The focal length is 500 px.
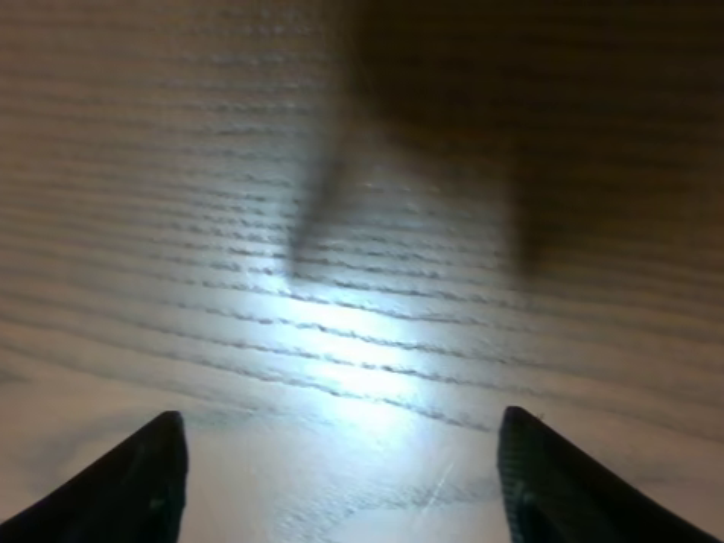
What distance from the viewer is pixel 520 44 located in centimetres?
9.9

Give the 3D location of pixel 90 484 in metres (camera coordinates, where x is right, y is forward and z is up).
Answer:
(-0.036, 0.064, -0.028)

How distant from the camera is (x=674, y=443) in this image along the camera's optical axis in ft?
0.43

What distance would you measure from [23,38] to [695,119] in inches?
5.81

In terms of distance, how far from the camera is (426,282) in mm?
121

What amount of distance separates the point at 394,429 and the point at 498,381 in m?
0.03

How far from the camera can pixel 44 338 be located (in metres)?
0.14

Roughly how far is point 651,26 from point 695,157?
0.092 feet

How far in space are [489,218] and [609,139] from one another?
0.03m

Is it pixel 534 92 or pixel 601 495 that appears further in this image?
pixel 534 92

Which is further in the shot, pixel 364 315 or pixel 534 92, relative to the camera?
pixel 364 315

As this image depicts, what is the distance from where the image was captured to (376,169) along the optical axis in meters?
0.11

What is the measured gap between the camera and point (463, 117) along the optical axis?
0.347 ft

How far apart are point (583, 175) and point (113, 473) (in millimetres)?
104

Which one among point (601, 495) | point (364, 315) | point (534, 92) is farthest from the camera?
point (364, 315)

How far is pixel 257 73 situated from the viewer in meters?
0.11

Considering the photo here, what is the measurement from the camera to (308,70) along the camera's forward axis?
10.6 centimetres

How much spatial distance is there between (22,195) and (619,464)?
0.575ft

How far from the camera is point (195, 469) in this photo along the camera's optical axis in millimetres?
157

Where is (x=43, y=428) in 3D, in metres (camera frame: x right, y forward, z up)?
(-0.107, 0.159, -0.052)

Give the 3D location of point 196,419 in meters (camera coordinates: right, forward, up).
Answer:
(-0.050, 0.148, -0.045)

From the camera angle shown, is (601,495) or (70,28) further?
(70,28)

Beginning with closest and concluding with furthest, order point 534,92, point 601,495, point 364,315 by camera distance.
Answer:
point 601,495 → point 534,92 → point 364,315
